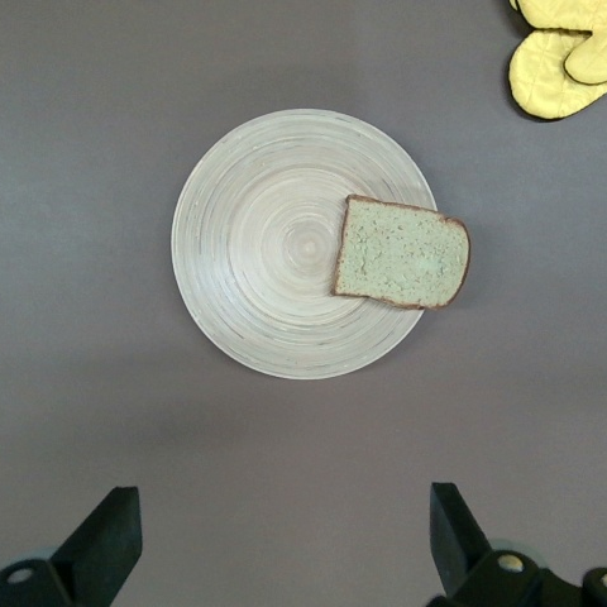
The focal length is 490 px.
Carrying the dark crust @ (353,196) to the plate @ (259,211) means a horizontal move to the left in the frame.
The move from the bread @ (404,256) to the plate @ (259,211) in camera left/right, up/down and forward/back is 16.1 centimeters left, 5.5 centimeters up and 3.1 centimeters forward.
